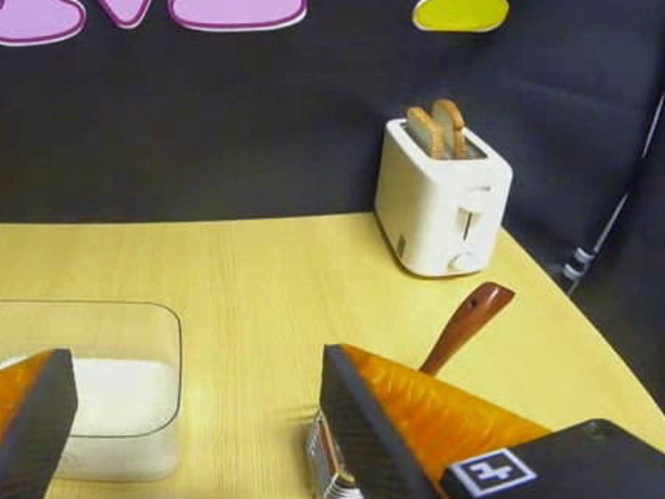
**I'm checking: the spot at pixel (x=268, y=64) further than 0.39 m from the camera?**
yep

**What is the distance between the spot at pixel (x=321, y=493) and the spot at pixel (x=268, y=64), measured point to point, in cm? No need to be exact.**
49 cm

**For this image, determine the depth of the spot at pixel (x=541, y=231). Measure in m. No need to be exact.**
0.84 m

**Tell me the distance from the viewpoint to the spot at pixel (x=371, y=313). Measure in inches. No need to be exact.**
23 in

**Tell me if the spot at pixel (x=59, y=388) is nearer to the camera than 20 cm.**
yep

